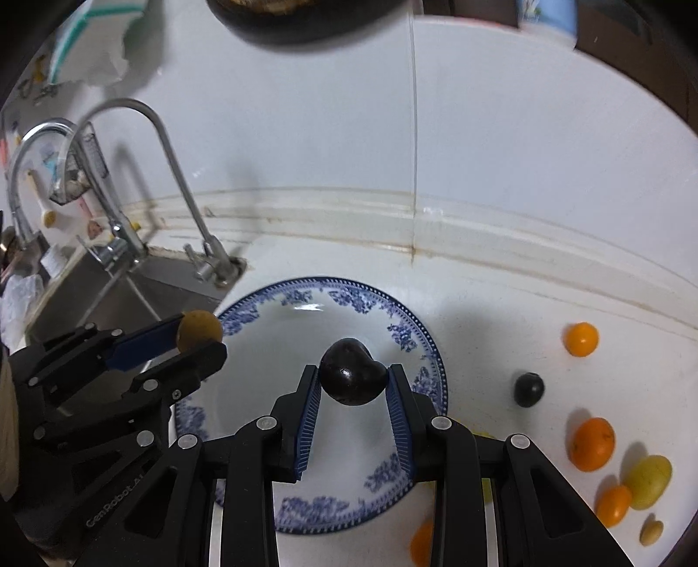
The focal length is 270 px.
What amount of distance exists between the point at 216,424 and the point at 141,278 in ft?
1.143

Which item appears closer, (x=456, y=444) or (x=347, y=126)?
(x=456, y=444)

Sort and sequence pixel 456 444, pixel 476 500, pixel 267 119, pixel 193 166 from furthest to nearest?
1. pixel 193 166
2. pixel 267 119
3. pixel 456 444
4. pixel 476 500

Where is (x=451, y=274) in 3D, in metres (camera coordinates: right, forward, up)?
(0.102, 0.265, 0.027)

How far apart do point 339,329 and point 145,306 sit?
0.310 m

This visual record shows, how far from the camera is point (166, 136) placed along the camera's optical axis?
175 millimetres

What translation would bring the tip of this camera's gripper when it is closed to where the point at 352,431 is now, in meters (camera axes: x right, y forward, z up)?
(-0.002, 0.041, -0.054)

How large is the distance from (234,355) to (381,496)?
0.542ft

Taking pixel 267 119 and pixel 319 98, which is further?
pixel 267 119

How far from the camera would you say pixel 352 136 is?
22.8 centimetres

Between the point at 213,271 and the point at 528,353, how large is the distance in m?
0.341

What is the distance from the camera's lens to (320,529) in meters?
0.118

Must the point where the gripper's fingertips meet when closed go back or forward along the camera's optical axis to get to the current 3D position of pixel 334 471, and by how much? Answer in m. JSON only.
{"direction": "forward", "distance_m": 0.022}

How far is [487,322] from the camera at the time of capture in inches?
8.76

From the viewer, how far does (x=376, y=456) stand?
15.4 centimetres

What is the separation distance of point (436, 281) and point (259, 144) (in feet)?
0.830

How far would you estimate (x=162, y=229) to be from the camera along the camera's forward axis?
1.404 ft

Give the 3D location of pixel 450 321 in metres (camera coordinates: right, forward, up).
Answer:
(0.087, 0.228, -0.018)

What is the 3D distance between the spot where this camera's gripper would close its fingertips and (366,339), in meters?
0.090

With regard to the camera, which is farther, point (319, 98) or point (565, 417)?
point (319, 98)

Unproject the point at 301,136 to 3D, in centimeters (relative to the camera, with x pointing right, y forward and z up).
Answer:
(-5.5, 24.3, 17.4)

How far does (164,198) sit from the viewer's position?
38.7 centimetres

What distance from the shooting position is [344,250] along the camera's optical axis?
1.007 ft

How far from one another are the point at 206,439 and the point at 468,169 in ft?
1.061

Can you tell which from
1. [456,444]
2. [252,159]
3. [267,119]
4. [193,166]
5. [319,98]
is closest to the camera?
[456,444]

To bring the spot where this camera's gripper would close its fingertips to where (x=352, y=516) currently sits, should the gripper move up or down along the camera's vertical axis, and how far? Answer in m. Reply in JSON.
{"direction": "down", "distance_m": 0.094}

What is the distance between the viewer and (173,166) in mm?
198
